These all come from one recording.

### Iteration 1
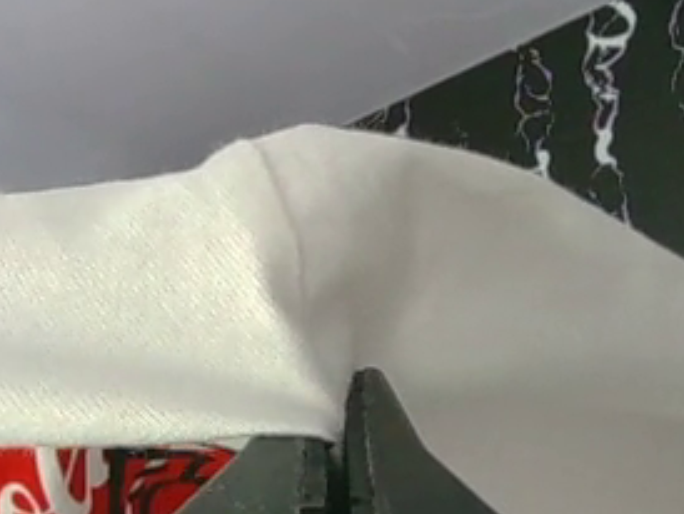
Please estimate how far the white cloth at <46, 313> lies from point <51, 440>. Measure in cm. 1.6 cm
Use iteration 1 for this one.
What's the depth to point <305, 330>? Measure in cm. 12.7 cm
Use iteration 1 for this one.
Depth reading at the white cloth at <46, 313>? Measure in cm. 12.8 cm

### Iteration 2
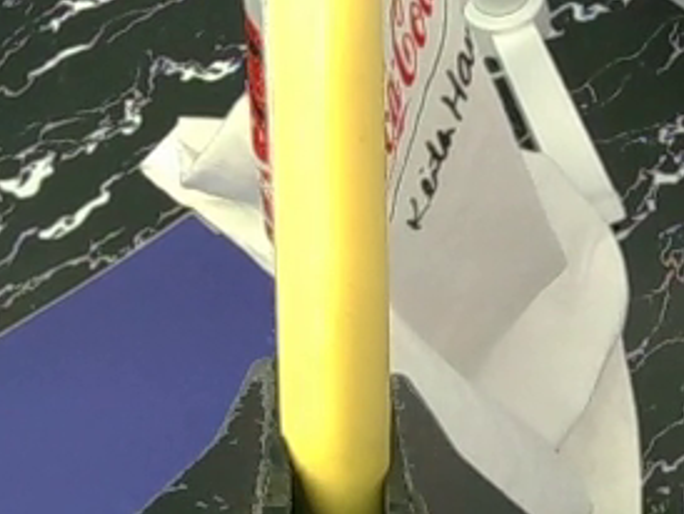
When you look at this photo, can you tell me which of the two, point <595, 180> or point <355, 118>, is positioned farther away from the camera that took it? Point <595, 180>

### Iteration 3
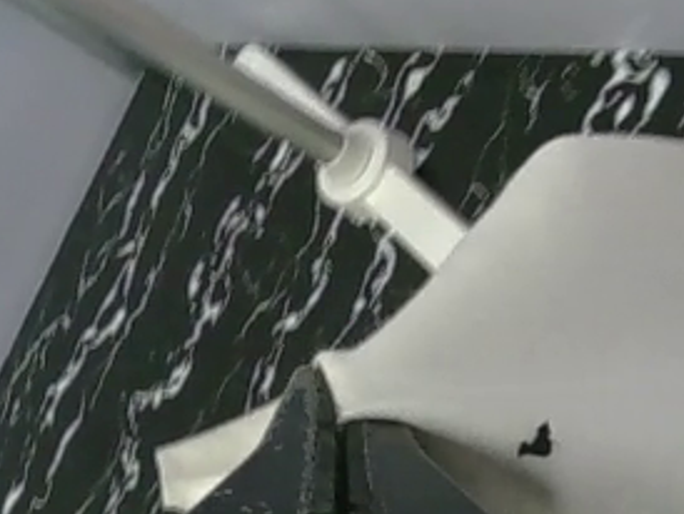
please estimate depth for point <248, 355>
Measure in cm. 64.1 cm
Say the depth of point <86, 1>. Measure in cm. 46.6 cm
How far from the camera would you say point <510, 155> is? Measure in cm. 55.6 cm

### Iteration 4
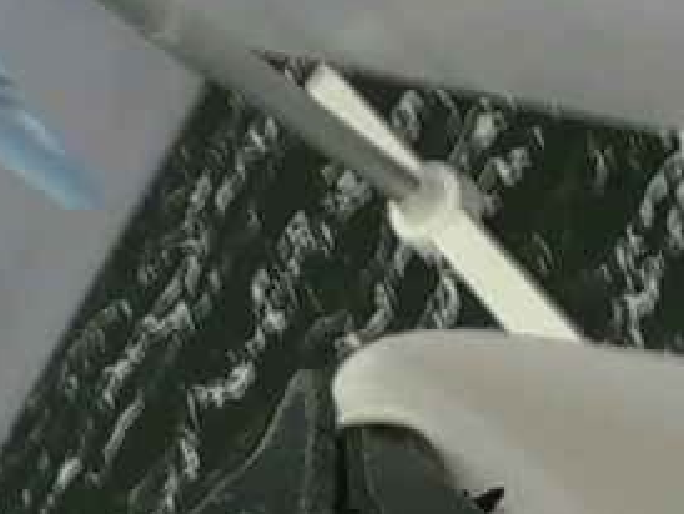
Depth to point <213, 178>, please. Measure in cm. 86.6 cm
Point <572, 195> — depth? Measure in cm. 61.6 cm
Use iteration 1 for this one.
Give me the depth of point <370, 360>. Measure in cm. 14.6 cm
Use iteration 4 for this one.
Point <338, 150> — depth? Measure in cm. 58.6 cm
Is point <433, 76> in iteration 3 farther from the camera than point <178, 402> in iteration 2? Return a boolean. True
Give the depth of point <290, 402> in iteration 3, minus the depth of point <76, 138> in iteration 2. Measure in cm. -55.4 cm
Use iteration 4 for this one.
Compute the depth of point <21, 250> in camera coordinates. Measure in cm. 88.4 cm
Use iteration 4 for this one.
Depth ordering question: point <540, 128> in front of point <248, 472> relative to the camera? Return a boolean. False
